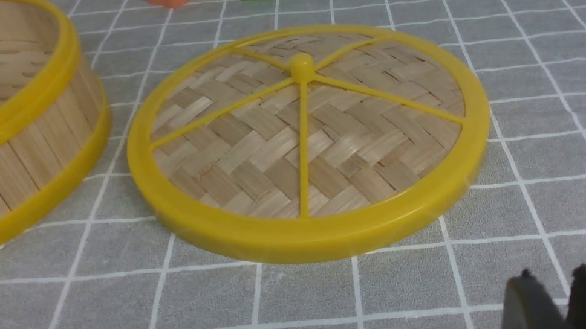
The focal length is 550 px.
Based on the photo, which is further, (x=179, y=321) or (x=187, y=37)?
(x=187, y=37)

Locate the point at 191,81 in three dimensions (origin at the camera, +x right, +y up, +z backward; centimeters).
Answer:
(-6.9, 5.7, -38.4)

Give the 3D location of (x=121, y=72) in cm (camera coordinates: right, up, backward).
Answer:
(-13.5, 7.3, -44.7)

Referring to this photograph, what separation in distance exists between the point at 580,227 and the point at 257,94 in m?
0.20

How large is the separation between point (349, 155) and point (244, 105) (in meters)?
0.08

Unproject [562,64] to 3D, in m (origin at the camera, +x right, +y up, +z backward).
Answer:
(0.192, 0.072, -0.384)

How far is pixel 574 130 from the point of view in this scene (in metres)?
0.33

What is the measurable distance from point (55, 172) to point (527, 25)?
1.174 ft

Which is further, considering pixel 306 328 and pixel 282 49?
pixel 282 49

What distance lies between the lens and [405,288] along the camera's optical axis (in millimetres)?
260

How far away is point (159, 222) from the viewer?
317 mm

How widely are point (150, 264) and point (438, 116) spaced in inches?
7.20

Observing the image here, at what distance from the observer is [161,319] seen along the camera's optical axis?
0.27 m

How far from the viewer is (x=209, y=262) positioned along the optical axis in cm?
29.0

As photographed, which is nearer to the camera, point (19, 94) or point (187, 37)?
point (19, 94)

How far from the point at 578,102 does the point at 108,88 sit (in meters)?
0.34

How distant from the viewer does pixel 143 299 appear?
27.7 cm

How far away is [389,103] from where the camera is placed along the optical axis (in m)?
0.34

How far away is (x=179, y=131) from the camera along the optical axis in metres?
0.34

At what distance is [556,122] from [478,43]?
0.354ft

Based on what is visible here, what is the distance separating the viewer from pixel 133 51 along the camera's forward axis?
47.0cm
